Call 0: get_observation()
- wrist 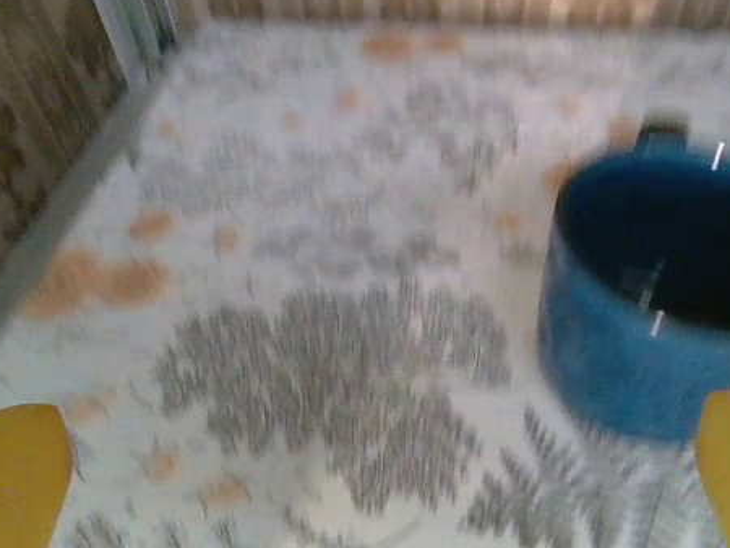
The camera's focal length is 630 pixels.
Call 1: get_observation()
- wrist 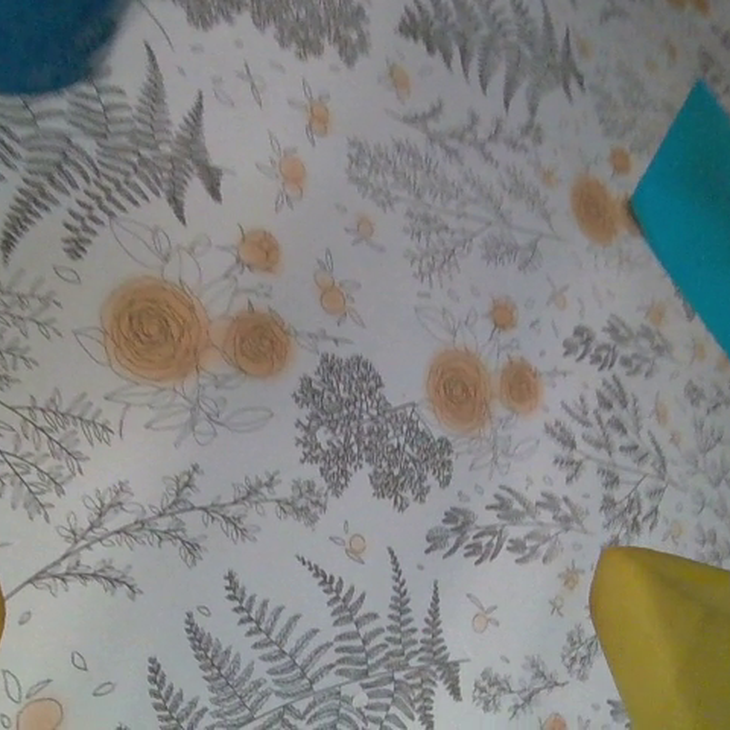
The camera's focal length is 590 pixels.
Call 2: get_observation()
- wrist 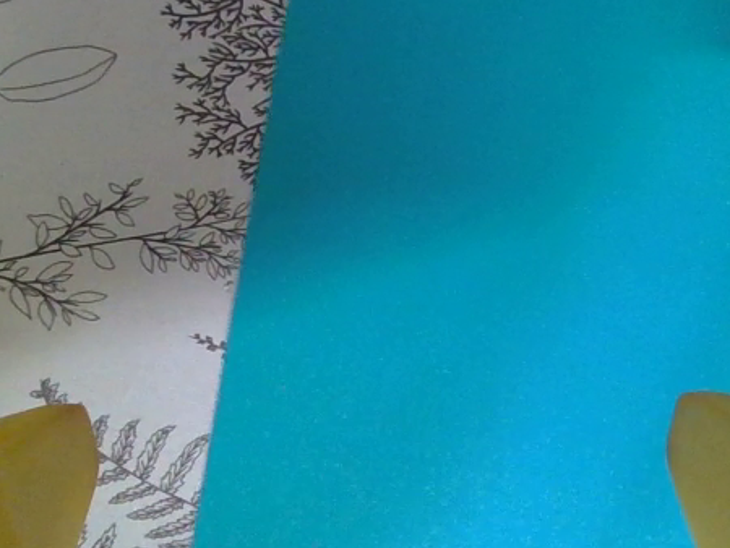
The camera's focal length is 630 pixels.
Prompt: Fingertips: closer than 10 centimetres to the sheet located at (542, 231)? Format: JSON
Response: {"result": true}

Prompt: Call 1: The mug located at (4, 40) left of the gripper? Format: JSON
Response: {"result": true}

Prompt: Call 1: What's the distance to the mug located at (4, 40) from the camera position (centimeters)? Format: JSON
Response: {"result_cm": 18.0}

